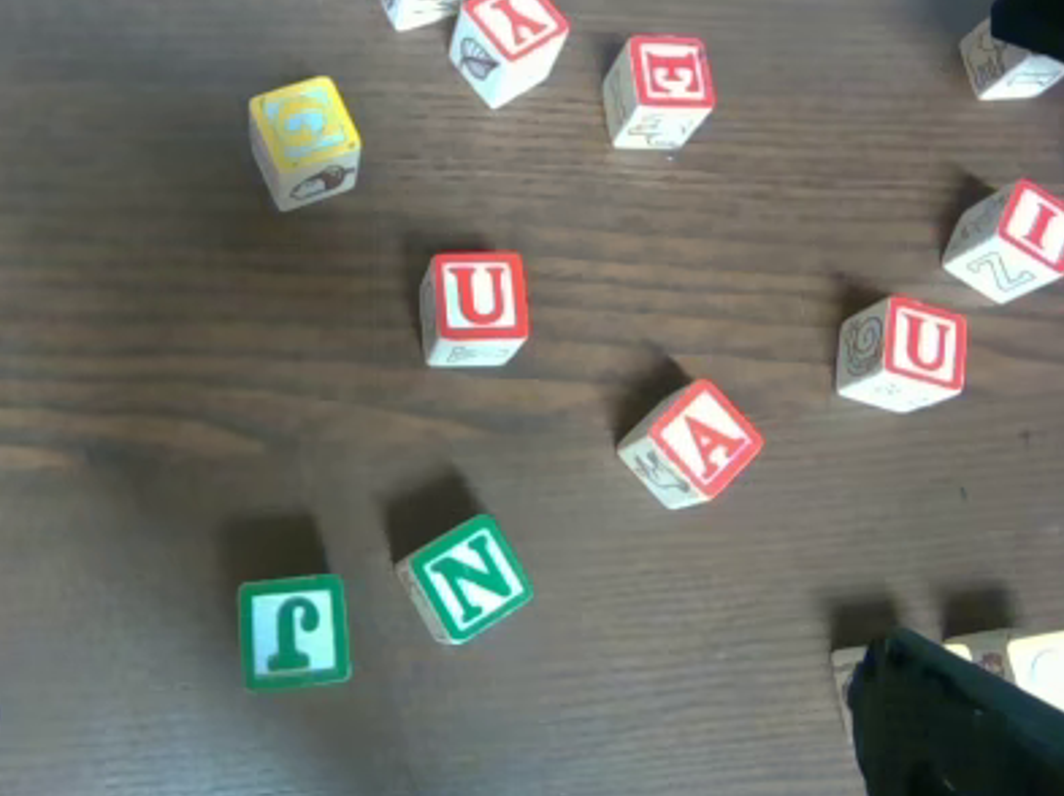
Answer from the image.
**Rotate this image 180 degrees: would the green block at pixel column 291, row 607 then appear higher than the yellow-faced cube at pixel column 296, row 115?**
Yes.

**For the yellow-faced cube at pixel column 296, row 115 to come early in a sideways sweep across the picture, which side should the sweep start on, left or right?**
Left.

